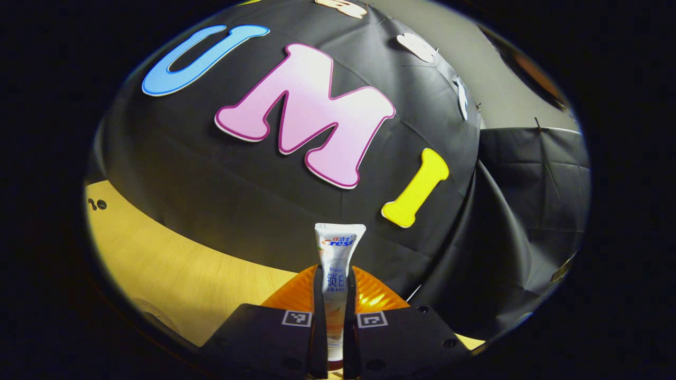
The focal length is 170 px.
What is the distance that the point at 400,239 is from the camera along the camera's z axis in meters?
0.57

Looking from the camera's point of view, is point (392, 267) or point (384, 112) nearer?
point (384, 112)

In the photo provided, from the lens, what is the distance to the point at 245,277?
328mm

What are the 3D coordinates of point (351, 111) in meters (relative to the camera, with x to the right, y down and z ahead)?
(0.033, -0.220, 0.352)

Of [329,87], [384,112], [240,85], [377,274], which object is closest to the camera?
[240,85]

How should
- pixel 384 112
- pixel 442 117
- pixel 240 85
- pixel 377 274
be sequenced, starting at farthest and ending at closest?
1. pixel 377 274
2. pixel 442 117
3. pixel 384 112
4. pixel 240 85

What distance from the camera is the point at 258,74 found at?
0.24 meters

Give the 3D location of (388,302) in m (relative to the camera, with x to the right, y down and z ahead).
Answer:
(0.028, 0.068, 0.073)

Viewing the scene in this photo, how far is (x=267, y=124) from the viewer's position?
0.28 metres

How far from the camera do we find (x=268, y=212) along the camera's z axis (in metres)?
0.35

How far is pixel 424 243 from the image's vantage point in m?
0.63

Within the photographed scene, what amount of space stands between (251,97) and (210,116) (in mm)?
92

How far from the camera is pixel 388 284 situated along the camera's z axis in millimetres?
659

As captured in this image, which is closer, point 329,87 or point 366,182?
point 329,87

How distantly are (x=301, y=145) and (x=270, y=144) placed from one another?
65mm

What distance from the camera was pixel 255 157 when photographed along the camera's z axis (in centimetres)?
29.8

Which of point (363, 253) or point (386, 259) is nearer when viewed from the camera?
point (363, 253)

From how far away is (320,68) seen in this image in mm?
287

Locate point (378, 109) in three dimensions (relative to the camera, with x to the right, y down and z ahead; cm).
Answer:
(10.7, -25.0, 38.3)

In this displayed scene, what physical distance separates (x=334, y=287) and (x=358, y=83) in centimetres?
45.9

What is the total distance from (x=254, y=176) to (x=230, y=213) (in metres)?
0.11

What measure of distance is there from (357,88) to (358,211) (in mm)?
365

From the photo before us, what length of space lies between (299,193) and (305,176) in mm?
44
